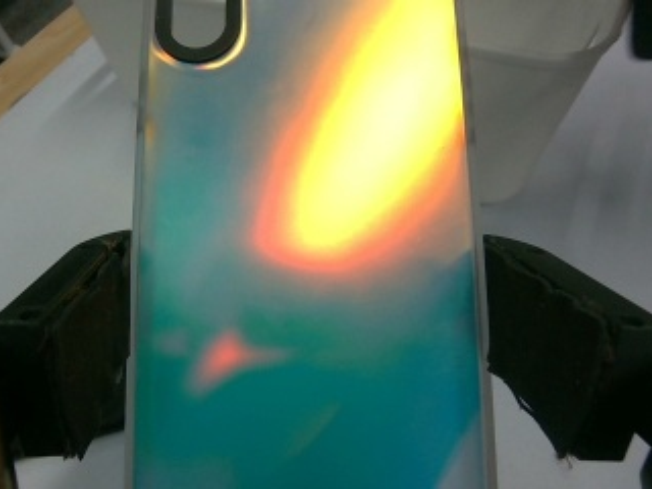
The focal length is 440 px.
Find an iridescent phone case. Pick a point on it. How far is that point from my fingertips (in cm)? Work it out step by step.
Where the fingertips would meet: pixel (300, 274), depth ≈ 11.4 cm
Iridescent phone case: pixel (306, 361), depth ≈ 7.9 cm
Forward = object depth - fingertip depth = 7.9 - 11.4 = -3.5 cm
Right of the fingertips ≈ -0.2 cm
Down from the fingertips ≈ 1.3 cm
Straight-line distance = √(forward² + right² + down²) = √((-3.5)² + (-0.2)² + 1.3²) = 3.7 cm
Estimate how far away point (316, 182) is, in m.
0.08
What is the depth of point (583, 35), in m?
0.20
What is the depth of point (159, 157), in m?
0.09
